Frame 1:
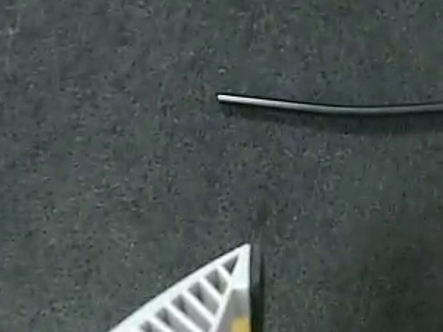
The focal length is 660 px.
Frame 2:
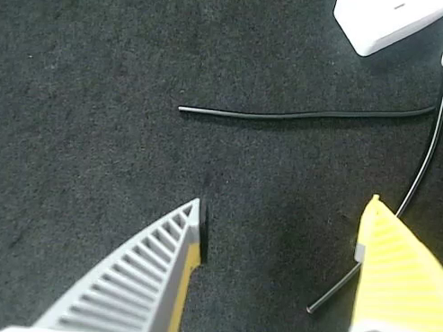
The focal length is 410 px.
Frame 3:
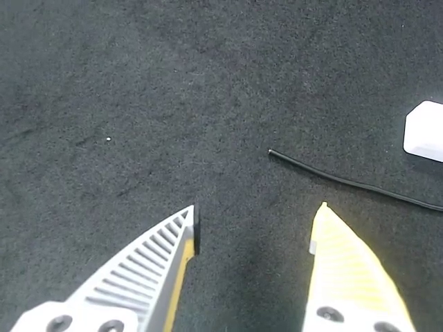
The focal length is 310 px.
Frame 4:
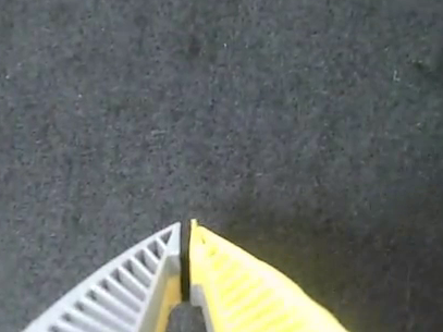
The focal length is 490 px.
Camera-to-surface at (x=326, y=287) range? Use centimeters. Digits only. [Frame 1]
17.4
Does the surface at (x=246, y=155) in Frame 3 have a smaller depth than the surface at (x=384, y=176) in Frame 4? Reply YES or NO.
NO
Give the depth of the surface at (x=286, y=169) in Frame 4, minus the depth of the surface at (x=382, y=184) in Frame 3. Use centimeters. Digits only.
-5.6
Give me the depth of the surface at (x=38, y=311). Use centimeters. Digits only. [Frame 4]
14.1
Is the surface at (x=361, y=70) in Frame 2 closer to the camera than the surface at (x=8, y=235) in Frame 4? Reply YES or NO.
NO
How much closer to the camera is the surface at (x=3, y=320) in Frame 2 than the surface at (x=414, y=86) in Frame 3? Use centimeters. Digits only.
4.6
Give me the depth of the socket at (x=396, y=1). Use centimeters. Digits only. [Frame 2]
17.9
